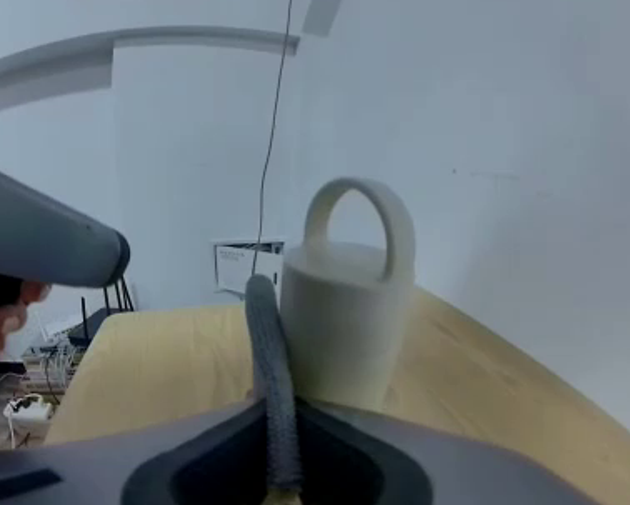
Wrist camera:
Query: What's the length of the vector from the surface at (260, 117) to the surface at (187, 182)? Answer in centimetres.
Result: It's about 35.8 cm.
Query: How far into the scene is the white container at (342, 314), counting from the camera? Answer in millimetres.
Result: Roughly 90 mm.
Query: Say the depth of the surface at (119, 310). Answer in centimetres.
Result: Roughly 75.5 cm from the viewpoint.
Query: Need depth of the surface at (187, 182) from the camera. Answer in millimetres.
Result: That's 828 mm.
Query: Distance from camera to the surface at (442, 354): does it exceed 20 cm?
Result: yes
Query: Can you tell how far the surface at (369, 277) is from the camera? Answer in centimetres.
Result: Around 9.7 cm.
